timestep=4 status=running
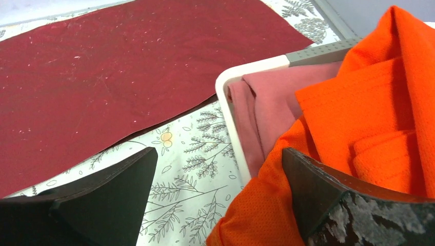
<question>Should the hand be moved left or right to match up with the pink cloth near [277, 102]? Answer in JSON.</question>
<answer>{"value": "right"}</answer>
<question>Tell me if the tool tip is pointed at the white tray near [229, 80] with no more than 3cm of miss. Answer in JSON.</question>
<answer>{"value": true}</answer>
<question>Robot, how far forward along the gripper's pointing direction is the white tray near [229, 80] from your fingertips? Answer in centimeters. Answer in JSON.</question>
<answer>{"value_cm": 6.2}</answer>
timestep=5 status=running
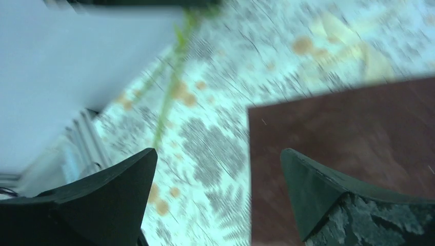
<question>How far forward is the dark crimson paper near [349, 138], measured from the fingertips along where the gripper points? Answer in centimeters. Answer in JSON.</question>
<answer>{"value_cm": 11.8}</answer>
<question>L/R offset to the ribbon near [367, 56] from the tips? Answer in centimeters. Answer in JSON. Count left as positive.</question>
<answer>{"left_cm": -24.1}</answer>
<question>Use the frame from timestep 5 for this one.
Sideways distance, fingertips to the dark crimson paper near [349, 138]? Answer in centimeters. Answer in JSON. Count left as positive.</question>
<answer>{"left_cm": -19.7}</answer>
